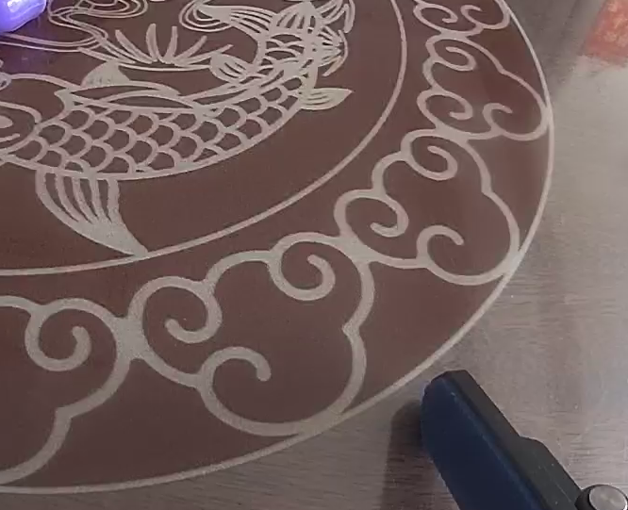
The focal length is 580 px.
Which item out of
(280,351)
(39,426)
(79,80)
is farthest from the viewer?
(79,80)

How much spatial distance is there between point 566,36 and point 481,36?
52 mm

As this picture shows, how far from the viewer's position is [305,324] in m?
0.13

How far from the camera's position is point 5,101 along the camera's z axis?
150 mm

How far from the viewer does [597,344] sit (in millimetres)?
149

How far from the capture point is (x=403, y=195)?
160 millimetres

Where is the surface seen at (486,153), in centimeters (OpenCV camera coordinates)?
(5.5, -3.1, 17.7)

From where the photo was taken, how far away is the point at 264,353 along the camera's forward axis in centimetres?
12.9

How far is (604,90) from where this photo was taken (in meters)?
0.21

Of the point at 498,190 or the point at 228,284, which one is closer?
the point at 228,284

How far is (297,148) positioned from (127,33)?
7.2 cm

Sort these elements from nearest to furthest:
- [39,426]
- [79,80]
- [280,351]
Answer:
[39,426], [280,351], [79,80]

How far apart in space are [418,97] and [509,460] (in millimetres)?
127

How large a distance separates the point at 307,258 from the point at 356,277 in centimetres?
1.3

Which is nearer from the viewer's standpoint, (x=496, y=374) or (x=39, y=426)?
(x=39, y=426)

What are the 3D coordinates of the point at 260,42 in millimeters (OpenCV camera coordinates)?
(-16, -70, 183)

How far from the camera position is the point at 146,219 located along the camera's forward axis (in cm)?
13.9

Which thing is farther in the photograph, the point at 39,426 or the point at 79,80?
the point at 79,80

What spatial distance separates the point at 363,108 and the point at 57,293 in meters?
0.11

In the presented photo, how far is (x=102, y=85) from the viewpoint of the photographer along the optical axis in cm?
16.0

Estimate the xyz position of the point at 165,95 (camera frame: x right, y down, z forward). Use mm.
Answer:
(-43, -47, 163)

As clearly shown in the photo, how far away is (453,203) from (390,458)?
75mm

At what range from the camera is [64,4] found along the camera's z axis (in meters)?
0.18
